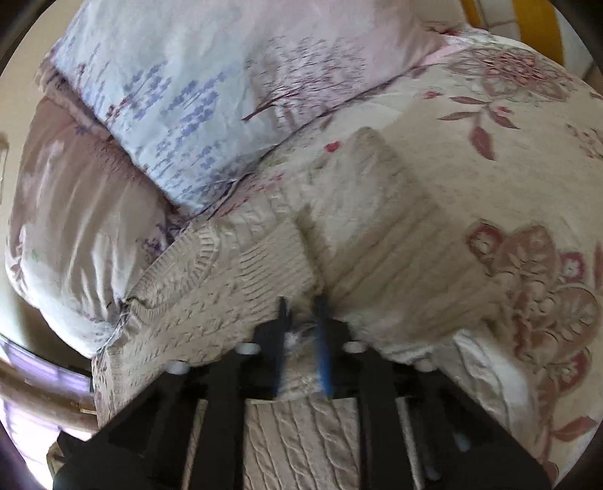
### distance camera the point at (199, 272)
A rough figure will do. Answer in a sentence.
The point at (199, 272) sits 8 inches from the camera.

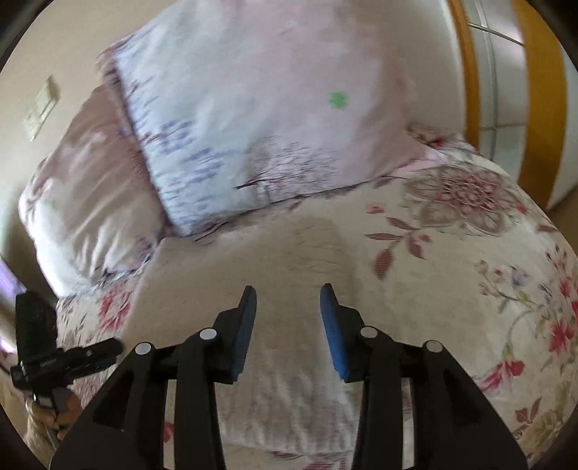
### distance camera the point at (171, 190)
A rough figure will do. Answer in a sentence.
The point at (171, 190) sits 12 inches from the camera.

